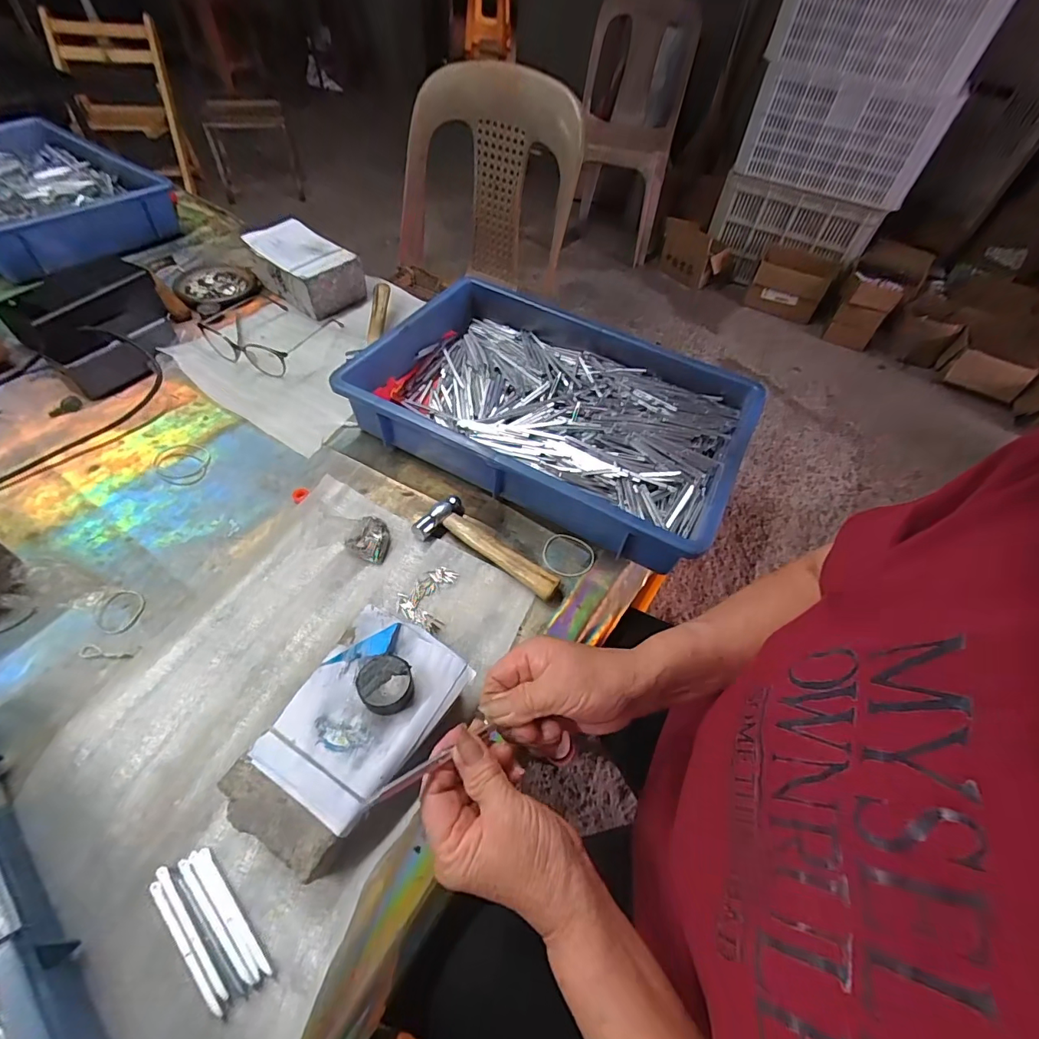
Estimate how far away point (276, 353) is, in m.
0.644
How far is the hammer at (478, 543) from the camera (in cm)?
49.5
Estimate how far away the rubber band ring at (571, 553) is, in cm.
50.4
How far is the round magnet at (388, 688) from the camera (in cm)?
35.3
